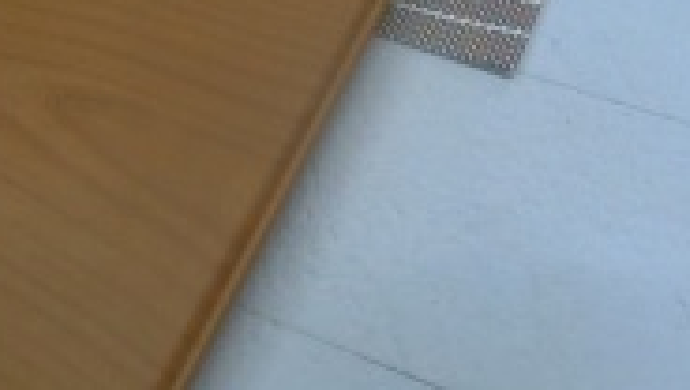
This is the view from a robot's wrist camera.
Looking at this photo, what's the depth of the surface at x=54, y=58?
Its depth is about 0.22 m.
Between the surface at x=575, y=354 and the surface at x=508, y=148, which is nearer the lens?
The surface at x=575, y=354 is nearer.
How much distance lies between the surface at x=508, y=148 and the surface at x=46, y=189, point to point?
Around 0.12 m.
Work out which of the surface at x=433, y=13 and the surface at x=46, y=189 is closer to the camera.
Going with the surface at x=46, y=189.
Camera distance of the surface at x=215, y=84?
It's about 0.22 m away.
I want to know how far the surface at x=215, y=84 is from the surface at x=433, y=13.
About 0.07 m, straight-line.
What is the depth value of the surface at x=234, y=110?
Around 0.21 m.
